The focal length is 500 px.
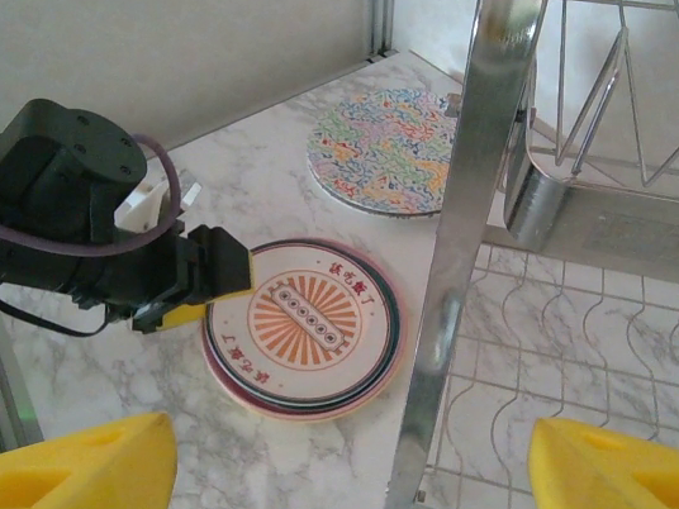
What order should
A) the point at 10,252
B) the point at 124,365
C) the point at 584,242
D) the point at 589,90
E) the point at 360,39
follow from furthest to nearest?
1. the point at 360,39
2. the point at 589,90
3. the point at 124,365
4. the point at 10,252
5. the point at 584,242

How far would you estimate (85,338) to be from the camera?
523mm

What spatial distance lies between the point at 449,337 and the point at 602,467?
20.4cm

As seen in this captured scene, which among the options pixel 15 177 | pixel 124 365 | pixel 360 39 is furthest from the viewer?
pixel 360 39

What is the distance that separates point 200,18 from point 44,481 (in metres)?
0.731

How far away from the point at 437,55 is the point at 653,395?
597mm

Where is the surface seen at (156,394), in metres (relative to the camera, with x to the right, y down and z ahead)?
(-0.176, 0.134, 0.482)

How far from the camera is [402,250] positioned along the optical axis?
581 millimetres

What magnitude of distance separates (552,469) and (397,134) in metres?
0.638

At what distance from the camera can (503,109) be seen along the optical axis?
16.9 centimetres

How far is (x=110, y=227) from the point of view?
0.991 feet

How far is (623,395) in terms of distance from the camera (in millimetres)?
444

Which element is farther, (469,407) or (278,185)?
(278,185)

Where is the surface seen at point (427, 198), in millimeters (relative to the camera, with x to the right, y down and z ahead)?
(108, -69, 608)

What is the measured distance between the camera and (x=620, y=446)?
0.250ft

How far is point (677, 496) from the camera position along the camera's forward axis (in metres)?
0.070

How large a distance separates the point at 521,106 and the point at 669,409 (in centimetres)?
40.6

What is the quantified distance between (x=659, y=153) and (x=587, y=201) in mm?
545

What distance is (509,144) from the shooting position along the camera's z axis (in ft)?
0.592

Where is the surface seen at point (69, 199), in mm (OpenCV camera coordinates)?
(-152, -31, 282)

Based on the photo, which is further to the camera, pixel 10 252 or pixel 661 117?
pixel 661 117

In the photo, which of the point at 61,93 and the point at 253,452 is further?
the point at 61,93

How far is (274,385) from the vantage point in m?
0.456
